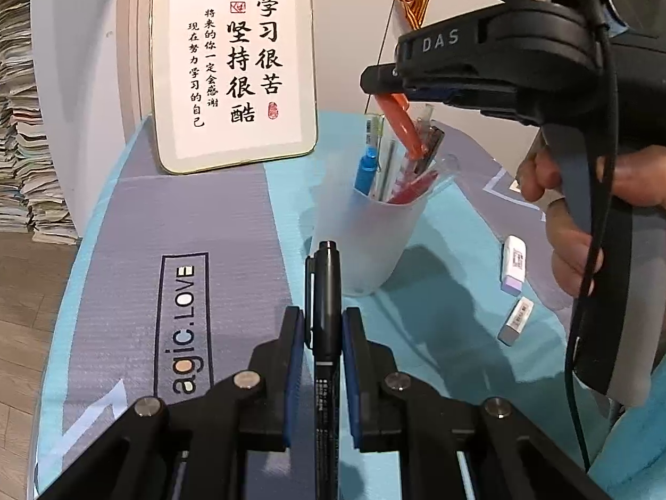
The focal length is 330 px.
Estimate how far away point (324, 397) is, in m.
0.105
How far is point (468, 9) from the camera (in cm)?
54.4
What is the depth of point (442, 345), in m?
0.231
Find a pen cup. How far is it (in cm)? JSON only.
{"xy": [371, 232], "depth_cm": 20.5}
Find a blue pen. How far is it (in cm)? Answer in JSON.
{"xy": [367, 165], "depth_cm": 17.1}
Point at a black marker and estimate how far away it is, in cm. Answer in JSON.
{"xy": [326, 347], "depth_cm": 10.9}
